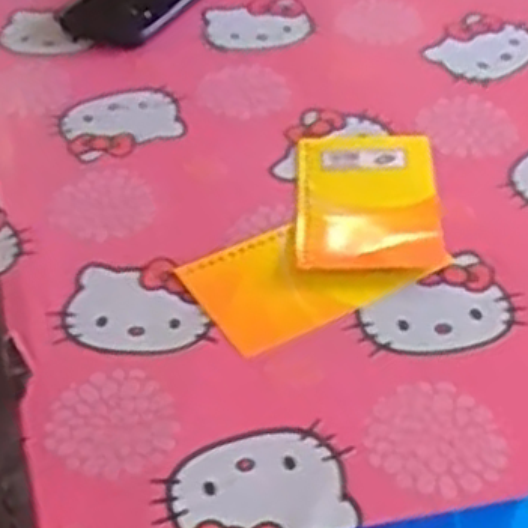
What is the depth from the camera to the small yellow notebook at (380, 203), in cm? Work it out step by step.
Edge pixels: (294, 206), (440, 206)
Real size parallel to the image plane ≈ 8.4 cm
Apparent size = 440 − 294 = 146 px
Focal length ≈ 1050 px
Distance from the camera = focal length × real size / apparent size = 1050 × 8.4 / 146 = 60.4 cm
